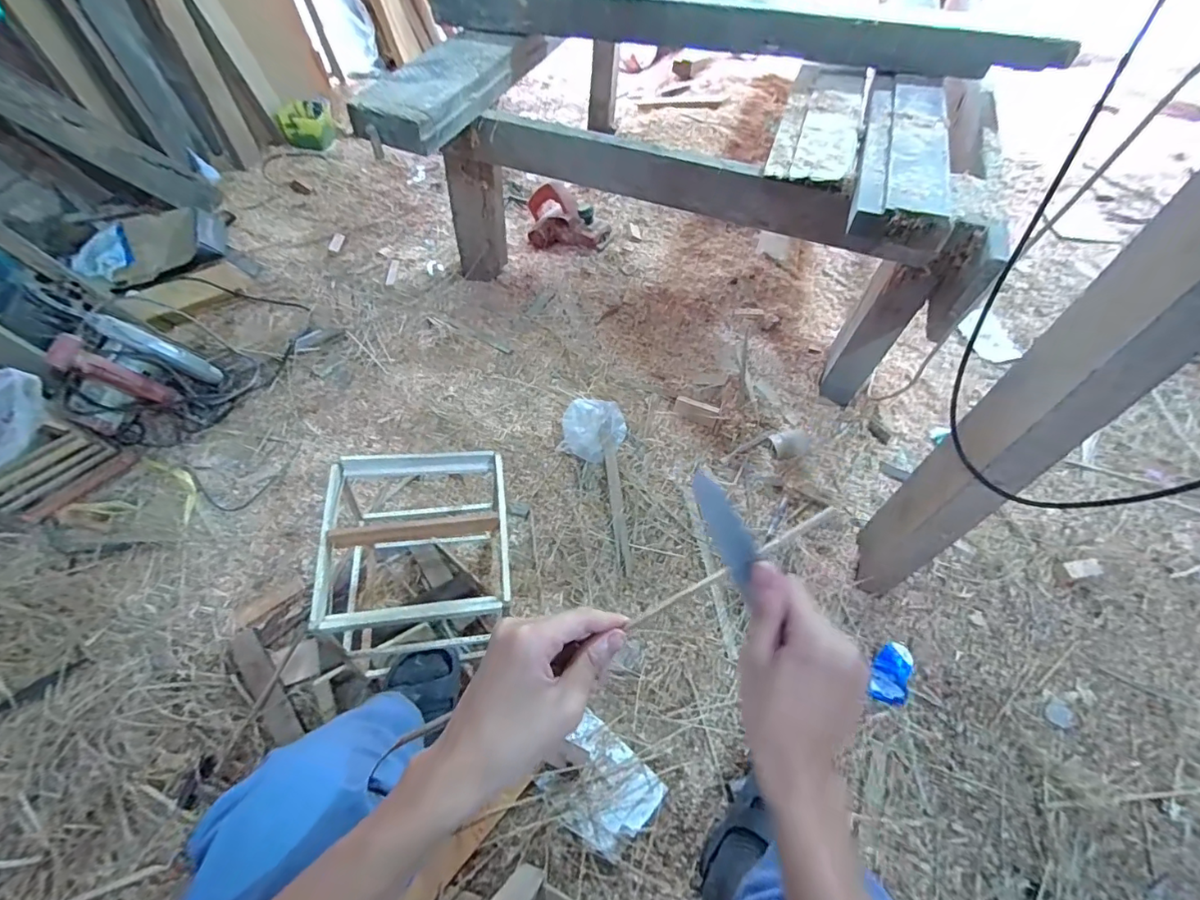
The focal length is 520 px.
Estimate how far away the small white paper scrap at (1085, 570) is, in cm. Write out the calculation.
Opposite edges: (1065, 572), (1101, 565)
Physical size ≈ 7.4 cm
Size in the image = √((1101 − 1065)² + (572 − 565)²) = 37 px
Depth = focal length × physical size ÷ size in the image = 520 × 7.4 ÷ 37 = 104.0 cm
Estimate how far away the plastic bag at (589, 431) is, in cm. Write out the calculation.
Opposite edges: (561, 431), (627, 431)
Physical size ≈ 14.5 cm
Size in the image = 627 − 561 = 66 px
Depth = focal length × physical size ÷ size in the image = 520 × 14.5 ÷ 66 = 114.2 cm
